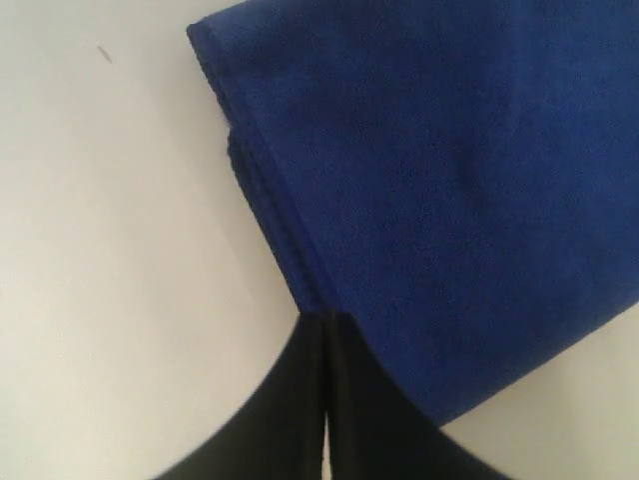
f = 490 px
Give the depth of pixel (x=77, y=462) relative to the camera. The depth is 7.1 in.
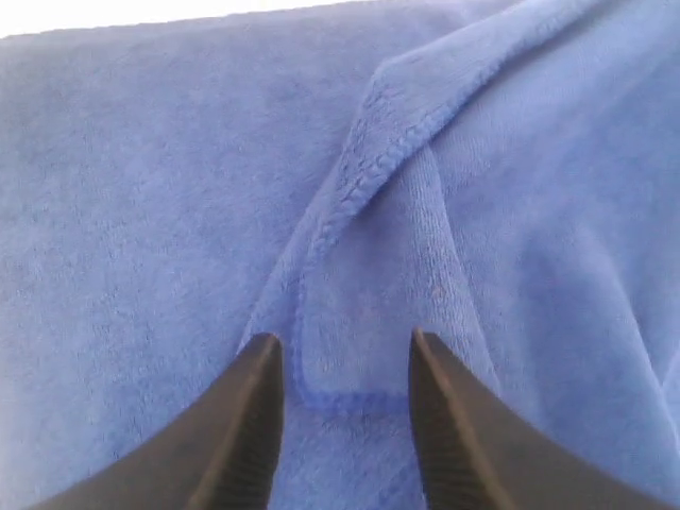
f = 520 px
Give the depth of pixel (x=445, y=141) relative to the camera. The depth is 7.3 in.
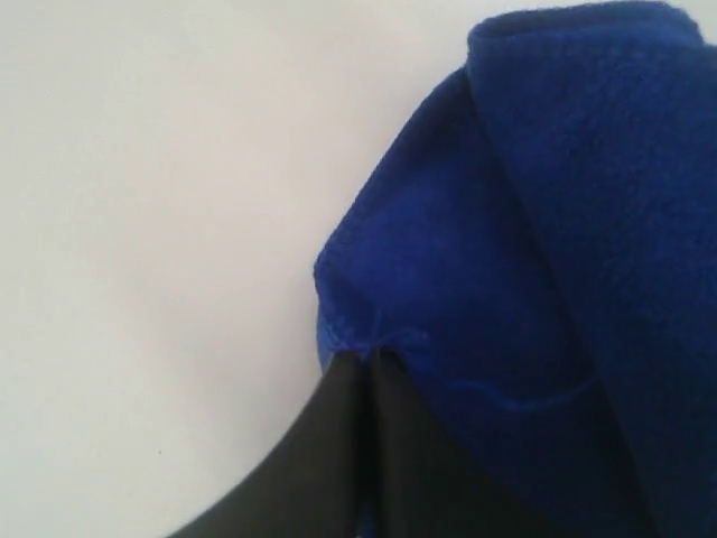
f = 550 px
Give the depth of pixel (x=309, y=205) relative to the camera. The depth is 7.1 in.
